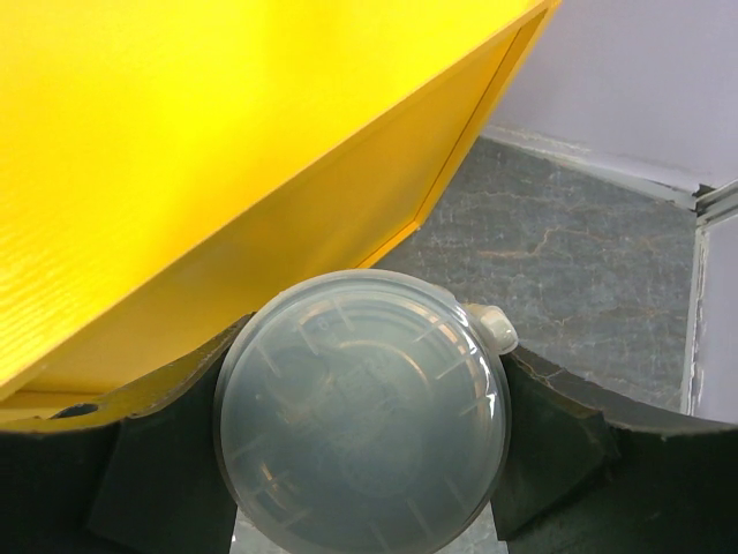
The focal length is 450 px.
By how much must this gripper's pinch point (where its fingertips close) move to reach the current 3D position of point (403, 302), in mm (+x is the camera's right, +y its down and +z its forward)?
(10, -11, -47)

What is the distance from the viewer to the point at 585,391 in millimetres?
87

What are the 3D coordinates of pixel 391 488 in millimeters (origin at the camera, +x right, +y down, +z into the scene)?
(5, 45, 96)

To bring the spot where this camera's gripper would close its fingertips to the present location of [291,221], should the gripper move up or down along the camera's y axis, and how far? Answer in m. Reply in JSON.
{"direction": "up", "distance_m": 0.047}

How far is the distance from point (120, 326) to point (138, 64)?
0.11 metres

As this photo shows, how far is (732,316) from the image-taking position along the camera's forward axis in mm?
563

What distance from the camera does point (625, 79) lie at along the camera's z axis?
0.50 metres

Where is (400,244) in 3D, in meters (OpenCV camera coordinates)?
(0.040, -0.042, 0.561)

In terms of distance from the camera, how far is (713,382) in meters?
0.55

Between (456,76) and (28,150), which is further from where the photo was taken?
(456,76)

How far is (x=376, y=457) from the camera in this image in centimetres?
9.6

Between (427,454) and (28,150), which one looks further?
(28,150)

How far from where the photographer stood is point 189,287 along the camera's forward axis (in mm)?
206

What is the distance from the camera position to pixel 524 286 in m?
0.56

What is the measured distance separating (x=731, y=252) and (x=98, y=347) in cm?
73.0

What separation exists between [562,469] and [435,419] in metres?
0.03

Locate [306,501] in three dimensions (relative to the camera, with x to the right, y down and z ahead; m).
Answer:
(-0.013, 0.048, 0.096)

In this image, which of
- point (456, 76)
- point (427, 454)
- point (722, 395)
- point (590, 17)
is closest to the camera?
point (427, 454)

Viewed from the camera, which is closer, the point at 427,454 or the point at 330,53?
the point at 427,454

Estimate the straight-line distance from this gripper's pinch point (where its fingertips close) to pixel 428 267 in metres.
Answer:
0.41

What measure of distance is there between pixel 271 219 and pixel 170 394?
13.7cm

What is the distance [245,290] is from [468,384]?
19.9 cm

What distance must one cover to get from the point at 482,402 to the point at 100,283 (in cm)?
14.4

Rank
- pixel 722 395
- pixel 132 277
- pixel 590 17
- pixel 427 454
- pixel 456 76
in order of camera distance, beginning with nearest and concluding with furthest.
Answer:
pixel 427 454 < pixel 132 277 < pixel 456 76 < pixel 590 17 < pixel 722 395

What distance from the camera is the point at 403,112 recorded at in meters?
0.22

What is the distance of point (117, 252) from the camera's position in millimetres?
170

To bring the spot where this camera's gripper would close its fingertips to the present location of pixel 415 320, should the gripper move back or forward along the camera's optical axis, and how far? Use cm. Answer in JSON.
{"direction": "back", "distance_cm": 4.9}
